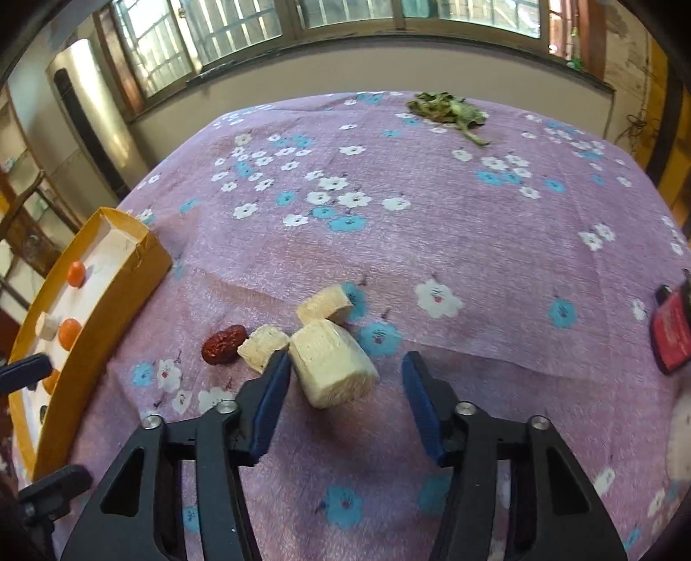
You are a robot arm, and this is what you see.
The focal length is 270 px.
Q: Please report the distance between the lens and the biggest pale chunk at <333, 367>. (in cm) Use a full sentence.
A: The biggest pale chunk at <333, 367> sits 10.1 centimetres from the camera.
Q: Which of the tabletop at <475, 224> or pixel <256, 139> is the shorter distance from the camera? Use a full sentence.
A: Of the tabletop at <475, 224> and pixel <256, 139>, nearest the camera position is the tabletop at <475, 224>.
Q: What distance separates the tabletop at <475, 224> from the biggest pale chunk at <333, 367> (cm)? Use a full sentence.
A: The straight-line distance between the tabletop at <475, 224> and the biggest pale chunk at <333, 367> is 14.4 centimetres.
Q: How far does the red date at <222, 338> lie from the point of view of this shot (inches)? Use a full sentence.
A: Looking through the camera, the red date at <222, 338> is about 5.2 inches away.
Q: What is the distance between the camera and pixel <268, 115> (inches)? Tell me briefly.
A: The z-distance from the camera to pixel <268, 115> is 14.3 inches.
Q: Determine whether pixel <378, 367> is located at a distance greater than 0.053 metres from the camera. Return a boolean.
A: True
